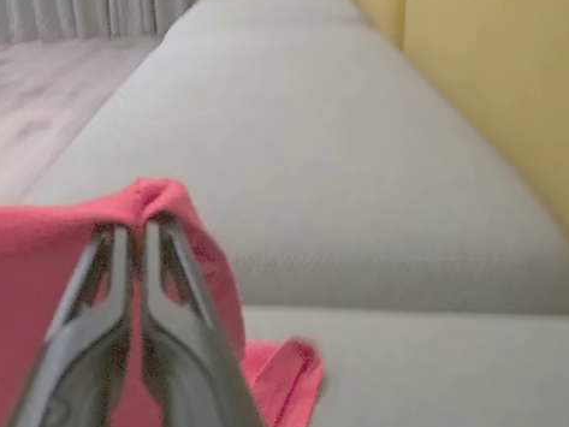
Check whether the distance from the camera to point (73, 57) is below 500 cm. yes
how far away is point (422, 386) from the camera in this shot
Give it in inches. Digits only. 13.3
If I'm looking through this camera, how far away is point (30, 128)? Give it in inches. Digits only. 75.6
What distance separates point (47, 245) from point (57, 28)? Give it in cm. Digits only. 385.3
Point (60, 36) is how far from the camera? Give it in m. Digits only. 3.527
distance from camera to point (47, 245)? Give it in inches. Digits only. 4.2
